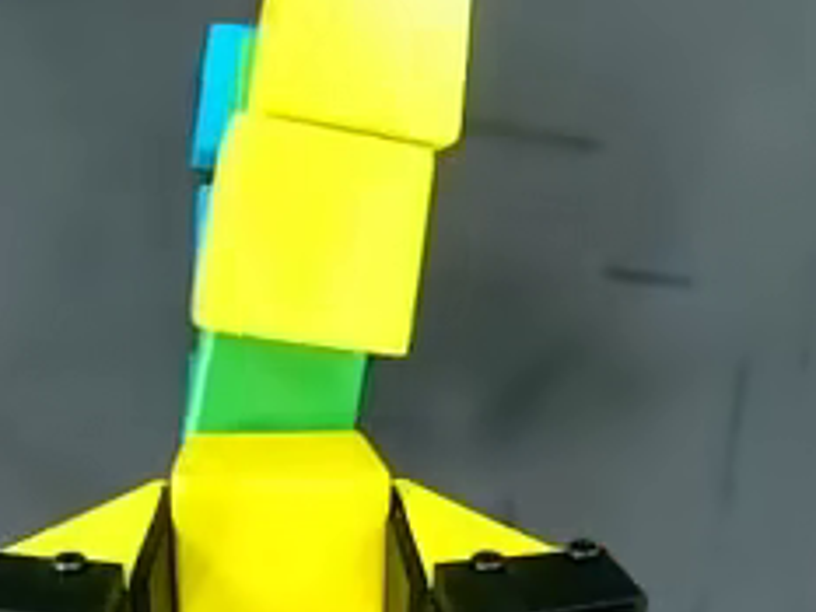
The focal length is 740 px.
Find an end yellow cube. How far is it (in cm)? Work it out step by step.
Location: (320, 211)
Endpoints: (208, 219), (422, 250)
Apparent span = √((422 - 208)² + (250 - 219)²) = 216 px
Physical span ≈ 3.0 cm
Depth = focal length × physical span / apparent span = 740 × 3.0 / 216 = 10.3 cm
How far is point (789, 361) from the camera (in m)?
0.212
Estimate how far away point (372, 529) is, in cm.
9.3
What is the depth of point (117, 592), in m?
0.065
